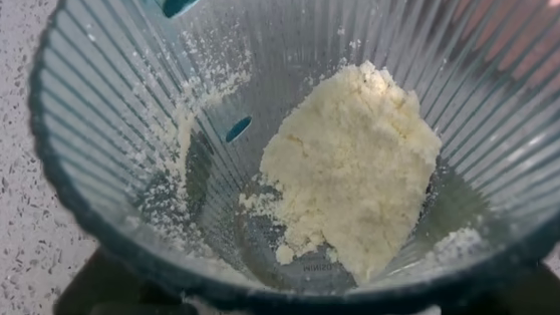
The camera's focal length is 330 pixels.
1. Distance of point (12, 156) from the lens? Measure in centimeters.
Roughly 18.2 cm
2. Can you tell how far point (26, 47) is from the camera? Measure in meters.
Roughly 0.200 m
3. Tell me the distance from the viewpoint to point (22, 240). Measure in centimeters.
Roughly 16.9 cm
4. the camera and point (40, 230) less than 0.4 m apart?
Yep
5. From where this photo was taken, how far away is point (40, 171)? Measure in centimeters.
Roughly 17.8 cm
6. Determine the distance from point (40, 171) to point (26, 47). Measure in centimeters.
Roughly 8.4 cm
